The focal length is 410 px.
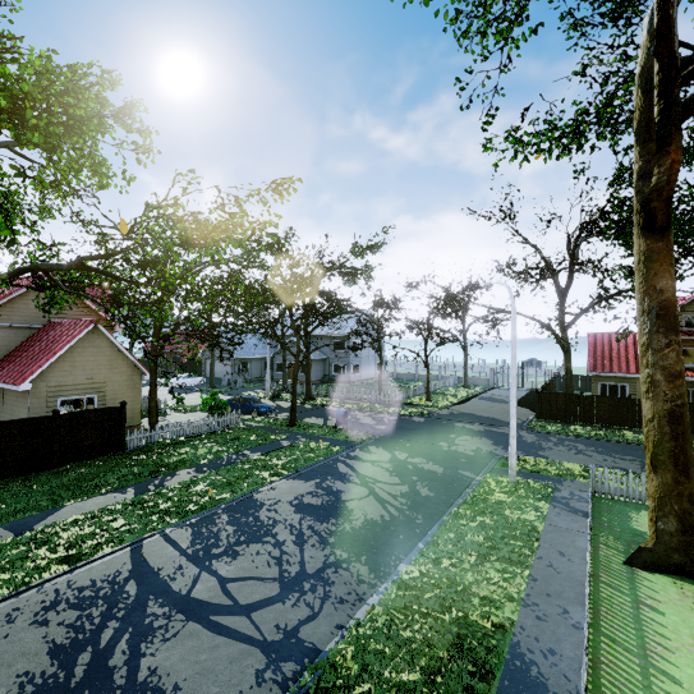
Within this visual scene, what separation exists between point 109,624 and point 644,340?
14838 mm

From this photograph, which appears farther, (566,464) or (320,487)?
(566,464)

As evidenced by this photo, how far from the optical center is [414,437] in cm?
2553

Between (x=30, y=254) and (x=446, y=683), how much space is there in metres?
10.2

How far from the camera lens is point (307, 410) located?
33.9m

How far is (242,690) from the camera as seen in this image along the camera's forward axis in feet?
23.2

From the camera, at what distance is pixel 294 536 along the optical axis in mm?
12529

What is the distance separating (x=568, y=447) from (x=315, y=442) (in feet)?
46.9

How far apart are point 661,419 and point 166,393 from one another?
41.8m

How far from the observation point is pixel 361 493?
1610 cm

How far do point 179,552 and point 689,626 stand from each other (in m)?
11.9

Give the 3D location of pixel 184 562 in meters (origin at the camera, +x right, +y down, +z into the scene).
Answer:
(-4.33, 5.72, 10.84)

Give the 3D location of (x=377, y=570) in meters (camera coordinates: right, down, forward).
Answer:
(0.76, 5.80, 10.91)

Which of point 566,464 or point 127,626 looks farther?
point 566,464

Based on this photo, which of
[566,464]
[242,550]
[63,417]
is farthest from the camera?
[566,464]

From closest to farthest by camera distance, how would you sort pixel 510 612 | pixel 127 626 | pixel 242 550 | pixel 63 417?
pixel 127 626 → pixel 510 612 → pixel 242 550 → pixel 63 417

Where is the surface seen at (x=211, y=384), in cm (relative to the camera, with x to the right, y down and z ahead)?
(-1558, 424, 4608)

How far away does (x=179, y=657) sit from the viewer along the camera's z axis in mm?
7704

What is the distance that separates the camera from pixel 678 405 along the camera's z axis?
1120 cm

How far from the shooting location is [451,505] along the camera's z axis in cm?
1539

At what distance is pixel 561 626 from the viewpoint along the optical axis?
8897mm

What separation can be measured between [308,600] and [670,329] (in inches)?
455

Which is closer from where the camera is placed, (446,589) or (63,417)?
(446,589)
